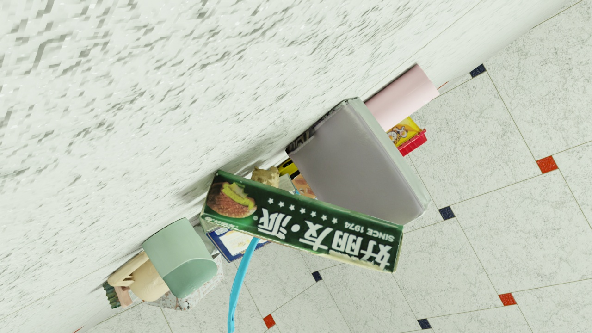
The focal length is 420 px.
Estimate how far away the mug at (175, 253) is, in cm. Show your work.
Endpoints: (162, 228), (200, 287)
Actual size ≈ 11.4 cm
Size in pixels = √((200 − 162)² + (287 − 228)²) = 70 px
Distance from the camera = focal length × actual size ÷ size in pixels = 420 × 11.4 ÷ 70 = 68.4 cm
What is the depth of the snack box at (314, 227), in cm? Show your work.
Endpoints: (206, 195), (399, 254)
Actual size ≈ 26.0 cm
Size in pixels = √((399 − 206)² + (254 − 195)²) = 202 px
Distance from the camera = focal length × actual size ÷ size in pixels = 420 × 26.0 ÷ 202 = 54.1 cm
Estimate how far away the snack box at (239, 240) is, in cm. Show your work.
Endpoints: (208, 238), (298, 193)
Actual size ≈ 19.8 cm
Size in pixels = √((298 − 208)² + (238 − 193)²) = 101 px
Distance from the camera = focal length × actual size ÷ size in pixels = 420 × 19.8 ÷ 101 = 82.3 cm
